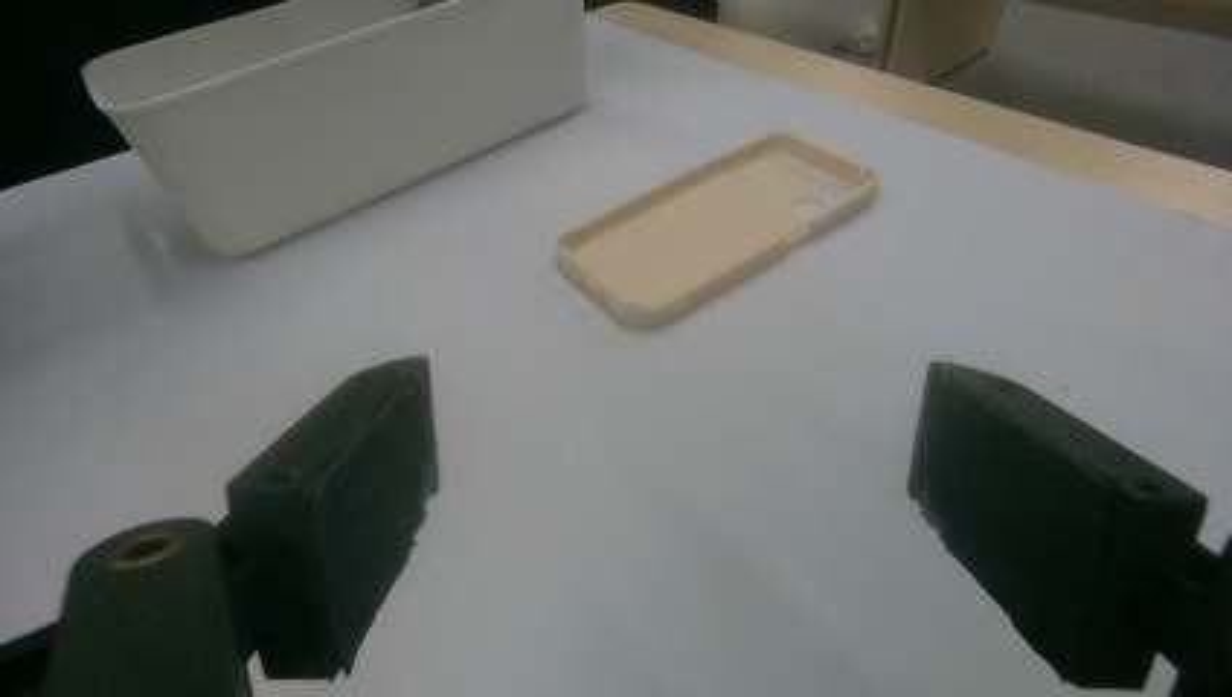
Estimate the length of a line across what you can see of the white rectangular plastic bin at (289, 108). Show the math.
True size ~ 25.6 cm
Edges: (149, 162), (584, 31)
Size in pixels = sqrt((584 - 149)**2 + (162 - 31)**2) = 454 px
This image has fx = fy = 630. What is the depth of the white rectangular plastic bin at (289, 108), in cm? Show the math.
Depth = focal length * true size / size in pixels = 630 * 25.6 / 454 = 35.5 cm
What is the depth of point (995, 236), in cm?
31.0
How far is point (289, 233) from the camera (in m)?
0.36
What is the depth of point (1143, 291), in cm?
27.5
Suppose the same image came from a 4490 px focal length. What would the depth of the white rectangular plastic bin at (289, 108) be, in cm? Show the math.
Depth = focal length * true size / size in pixels = 4490 * 25.6 / 454 = 253.2 cm
